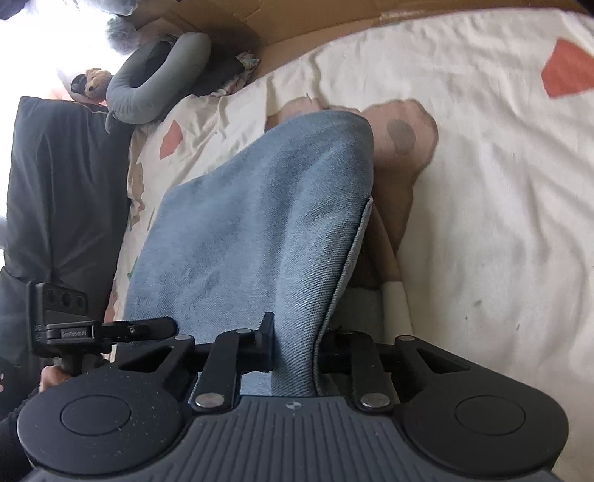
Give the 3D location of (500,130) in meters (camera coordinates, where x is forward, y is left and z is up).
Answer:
(0.136, -0.131, 0.073)

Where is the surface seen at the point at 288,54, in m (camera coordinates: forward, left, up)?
(0.400, 0.014, 0.318)

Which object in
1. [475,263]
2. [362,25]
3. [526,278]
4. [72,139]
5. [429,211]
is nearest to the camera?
[526,278]

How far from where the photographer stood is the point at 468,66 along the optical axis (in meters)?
0.16

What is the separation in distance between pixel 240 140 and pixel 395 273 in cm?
26.8

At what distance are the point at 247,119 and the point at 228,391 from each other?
0.35m

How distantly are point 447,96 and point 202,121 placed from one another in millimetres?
384

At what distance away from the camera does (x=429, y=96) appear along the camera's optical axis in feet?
0.59

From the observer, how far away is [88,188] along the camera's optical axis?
54.1 cm

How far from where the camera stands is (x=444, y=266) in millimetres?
142

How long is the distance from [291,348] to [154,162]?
0.50m

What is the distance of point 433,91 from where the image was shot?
0.583 ft

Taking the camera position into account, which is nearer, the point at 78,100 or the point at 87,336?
the point at 87,336

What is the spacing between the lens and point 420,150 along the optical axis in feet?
0.57

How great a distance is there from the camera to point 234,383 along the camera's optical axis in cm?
6.5

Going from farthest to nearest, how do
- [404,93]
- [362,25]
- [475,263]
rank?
[362,25] → [404,93] → [475,263]

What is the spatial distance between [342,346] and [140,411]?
72 millimetres

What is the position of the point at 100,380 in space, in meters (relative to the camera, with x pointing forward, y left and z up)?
(0.054, 0.052, -0.036)

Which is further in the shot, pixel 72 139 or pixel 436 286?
pixel 72 139

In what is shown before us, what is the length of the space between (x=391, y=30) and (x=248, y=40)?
376 millimetres

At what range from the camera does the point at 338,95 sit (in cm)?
24.7

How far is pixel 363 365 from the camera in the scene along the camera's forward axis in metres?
0.07

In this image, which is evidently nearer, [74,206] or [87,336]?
[87,336]
